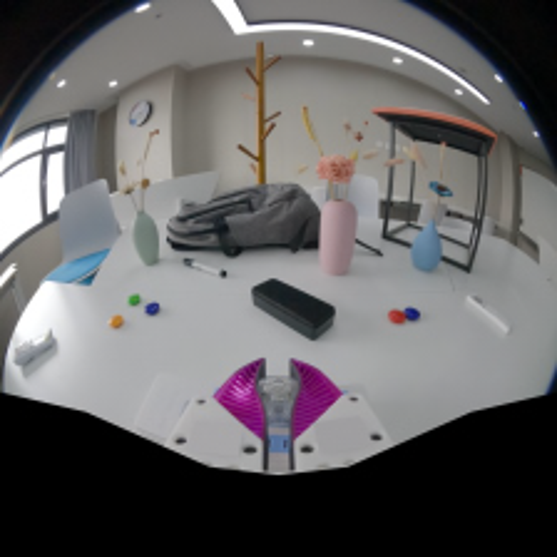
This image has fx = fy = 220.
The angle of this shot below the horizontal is 28 degrees.
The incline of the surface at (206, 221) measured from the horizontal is 39 degrees.
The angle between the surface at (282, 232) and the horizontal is 83 degrees.
